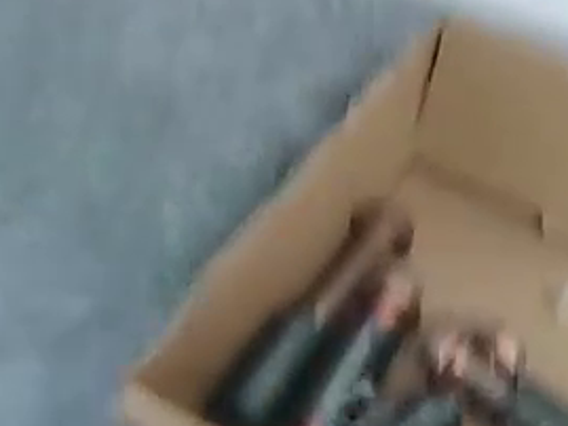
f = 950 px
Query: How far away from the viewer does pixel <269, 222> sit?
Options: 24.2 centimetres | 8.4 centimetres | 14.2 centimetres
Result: 24.2 centimetres
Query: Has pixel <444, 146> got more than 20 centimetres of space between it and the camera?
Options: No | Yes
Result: Yes
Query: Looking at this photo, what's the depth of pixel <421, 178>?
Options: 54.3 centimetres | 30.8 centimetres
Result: 30.8 centimetres
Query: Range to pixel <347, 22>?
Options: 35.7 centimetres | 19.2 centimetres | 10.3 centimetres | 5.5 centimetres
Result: 35.7 centimetres
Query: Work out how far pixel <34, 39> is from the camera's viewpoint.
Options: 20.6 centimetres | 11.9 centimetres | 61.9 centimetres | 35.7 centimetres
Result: 35.7 centimetres
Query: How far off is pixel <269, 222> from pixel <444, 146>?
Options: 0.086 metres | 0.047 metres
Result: 0.086 metres
